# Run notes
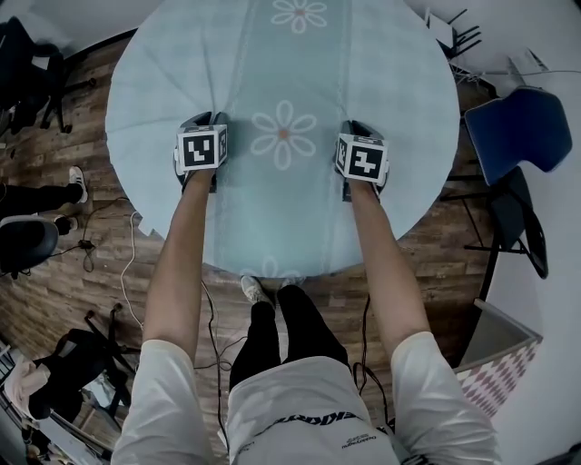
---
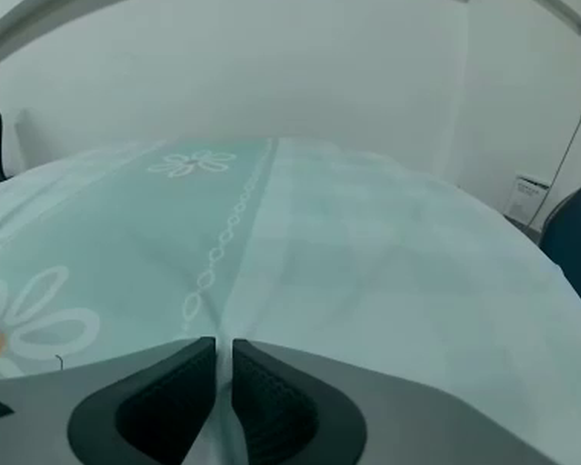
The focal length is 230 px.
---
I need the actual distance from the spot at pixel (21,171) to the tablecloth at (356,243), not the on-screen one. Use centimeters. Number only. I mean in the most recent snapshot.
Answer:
200.0
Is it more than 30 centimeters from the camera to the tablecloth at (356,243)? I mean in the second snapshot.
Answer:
no
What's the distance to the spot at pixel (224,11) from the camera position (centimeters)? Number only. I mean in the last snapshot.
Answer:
59.9
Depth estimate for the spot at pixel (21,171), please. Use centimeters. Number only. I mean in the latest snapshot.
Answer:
85.1
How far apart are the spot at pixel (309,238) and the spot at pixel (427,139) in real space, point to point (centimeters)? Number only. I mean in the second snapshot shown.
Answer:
95.1
